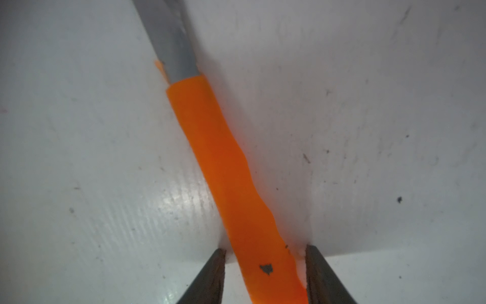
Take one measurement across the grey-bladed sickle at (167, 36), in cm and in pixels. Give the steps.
Physical size ≈ 1.3 cm
Endpoints: (151, 43), (185, 29)
Size in the image = √((185 - 151)² + (43 - 29)²) = 37 px
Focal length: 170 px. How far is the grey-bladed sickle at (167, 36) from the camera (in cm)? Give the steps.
Depth = focal length · physical size / size in the image = 170 · 1.3 / 37 = 6.0 cm
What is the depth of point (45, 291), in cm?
9.3
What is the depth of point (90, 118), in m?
0.065
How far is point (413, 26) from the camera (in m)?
0.060
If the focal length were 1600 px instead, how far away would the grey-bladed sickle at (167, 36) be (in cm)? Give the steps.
Depth = focal length · physical size / size in the image = 1600 · 1.3 / 37 = 56.2 cm
